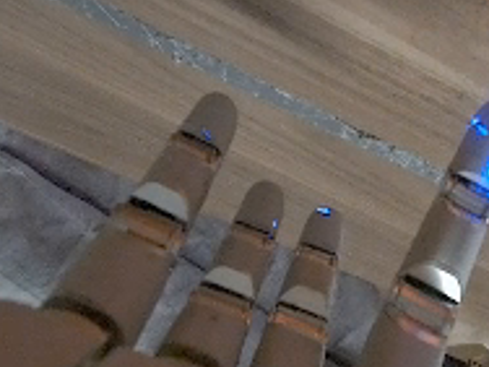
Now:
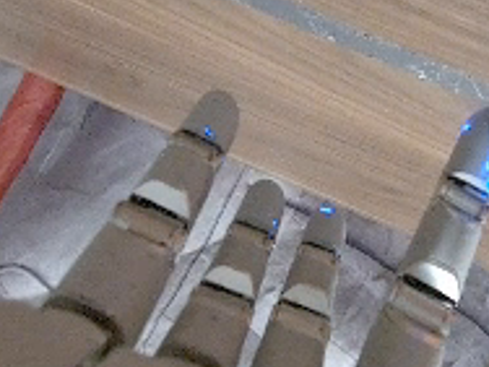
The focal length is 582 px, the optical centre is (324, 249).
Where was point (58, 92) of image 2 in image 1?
out of view
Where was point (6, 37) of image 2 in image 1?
out of view
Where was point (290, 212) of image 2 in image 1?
out of view
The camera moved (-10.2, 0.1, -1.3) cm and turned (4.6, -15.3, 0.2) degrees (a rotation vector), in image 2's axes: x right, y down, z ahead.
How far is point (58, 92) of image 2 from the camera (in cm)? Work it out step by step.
In image 1: out of view, so can't triangulate
Estimated depth ~ 54.3 cm
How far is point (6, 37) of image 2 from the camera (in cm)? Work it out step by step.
In image 1: out of view, so can't triangulate
Estimated depth ~ 47.8 cm
